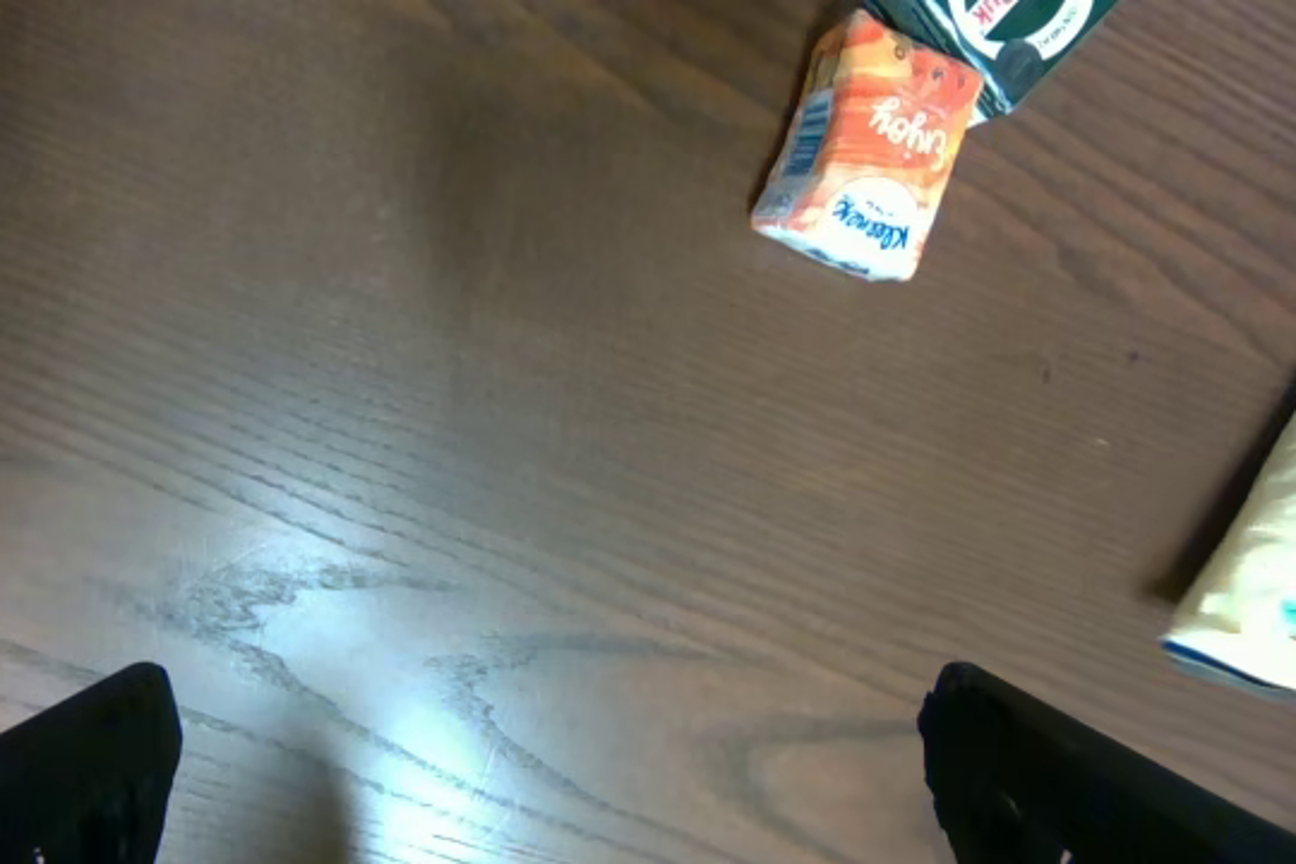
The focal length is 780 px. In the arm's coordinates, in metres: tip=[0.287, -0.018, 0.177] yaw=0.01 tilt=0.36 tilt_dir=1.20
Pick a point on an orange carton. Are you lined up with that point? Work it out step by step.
Orange carton: pixel (886, 104)
Going straight down, the gripper lands at: (463, 466)
Offset right in the picture ~ 0.133 m
Offset up in the picture ~ 0.122 m
Picture right, in the arm's axes = (cos(yaw), sin(yaw)) = (cos(0.01), sin(0.01)) = (1.000, 0.010)
Picture up, in the arm's axes = (-sin(yaw), cos(yaw)) = (-0.010, 1.000)
Move = offset right * picture right + offset up * picture up = 0.133 * (1.000, 0.010) + 0.122 * (-0.010, 1.000) = (0.132, 0.123) m
Target = tip + move = (0.287, -0.018) + (0.132, 0.123) = (0.419, 0.105) m
Distance to move = sqrt(0.132**2 + 0.123**2) = 0.180 m
Lined up (within 0.02 m)? 0.180 >= 0.02, so no
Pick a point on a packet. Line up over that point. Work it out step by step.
Packet: pixel (1014, 37)
Going straight down, the gripper lands at: (463, 466)
Offset right in the picture ~ 0.178 m
Offset up in the picture ~ 0.146 m
Picture right, in the arm's axes = (cos(yaw), sin(yaw)) = (cos(0.01), sin(0.01)) = (1.000, 0.010)
Picture up, in the arm's axes = (-sin(yaw), cos(yaw)) = (-0.010, 1.000)
Move = offset right * picture right + offset up * picture up = 0.178 * (1.000, 0.010) + 0.146 * (-0.010, 1.000) = (0.177, 0.148) m
Target = tip + move = (0.287, -0.018) + (0.177, 0.148) = (0.464, 0.130) m
Distance to move = sqrt(0.177**2 + 0.148**2) = 0.231 m
Lined up before moving (within 0.02 m)? 0.231 >= 0.02, so no
